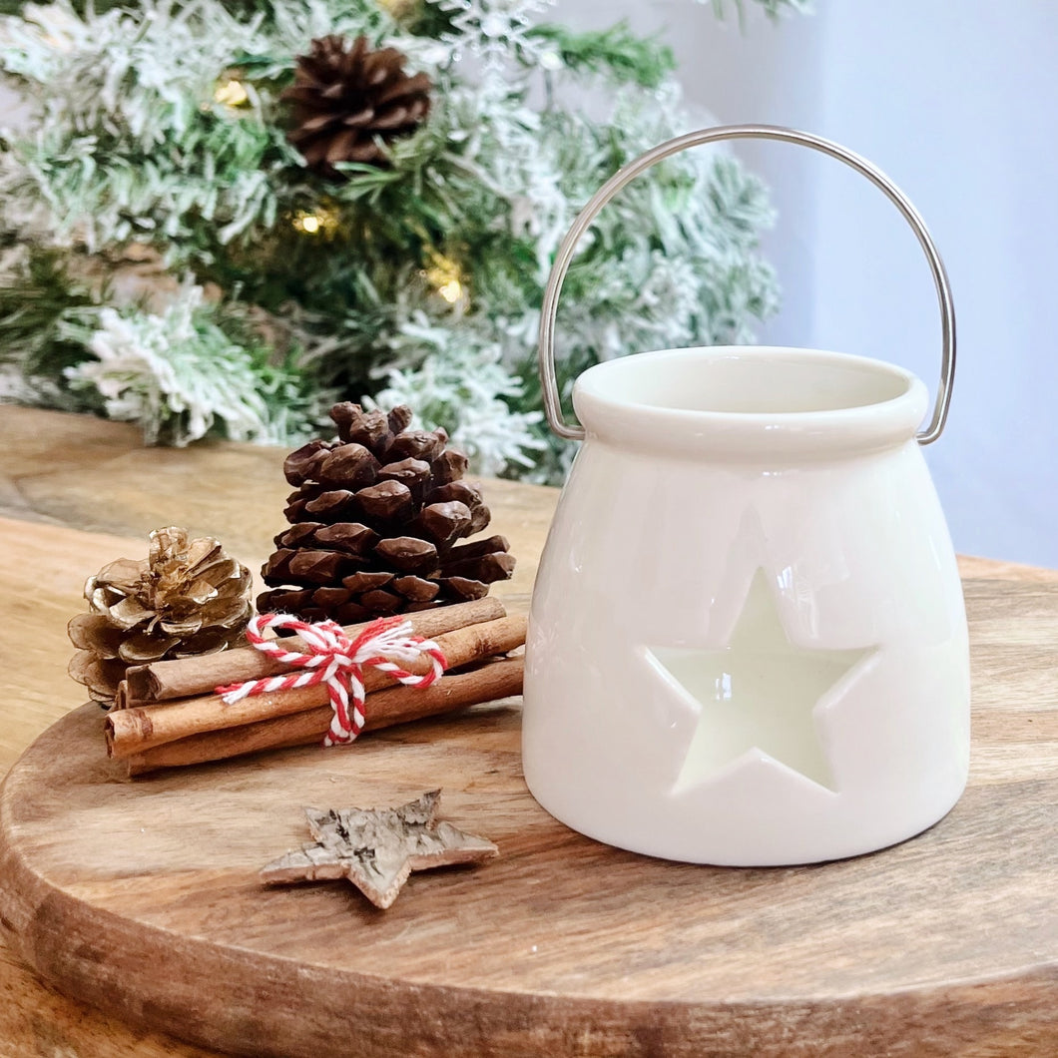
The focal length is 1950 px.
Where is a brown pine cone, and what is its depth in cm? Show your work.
Position in the image: (380, 525)
Edges: (264, 567), (479, 497)
Size in pixels = √((479 − 264)² + (567 − 497)²) = 226 px
True size ≈ 5.0 cm
Depth = focal length × true size / size in pixels = 1950 × 5.0 / 226 = 43.1 cm
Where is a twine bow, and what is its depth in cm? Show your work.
Position in the image: (338, 665)
Edges: (216, 688), (444, 660)
Size in pixels = √((444 − 216)² + (688 − 660)²) = 230 px
True size ≈ 4.6 cm
Depth = focal length × true size / size in pixels = 1950 × 4.6 / 230 = 39.0 cm
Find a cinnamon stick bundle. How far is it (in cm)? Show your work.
Position in the image: (298, 700)
Edges: (108, 741), (524, 639)
Size in pixels = √((524 − 108)² + (741 − 639)²) = 428 px
True size ≈ 8.3 cm
Depth = focal length × true size / size in pixels = 1950 × 8.3 / 428 = 37.8 cm
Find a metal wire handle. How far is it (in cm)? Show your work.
Position in the image: (712, 138)
Edges: (553, 264), (934, 252)
Size in pixels = √((934 − 553)² + (264 − 252)²) = 381 px
True size ≈ 7.2 cm
Depth = focal length × true size / size in pixels = 1950 × 7.2 / 381 = 36.9 cm
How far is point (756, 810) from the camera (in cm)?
34.1
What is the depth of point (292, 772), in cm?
38.2
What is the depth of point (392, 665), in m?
0.395
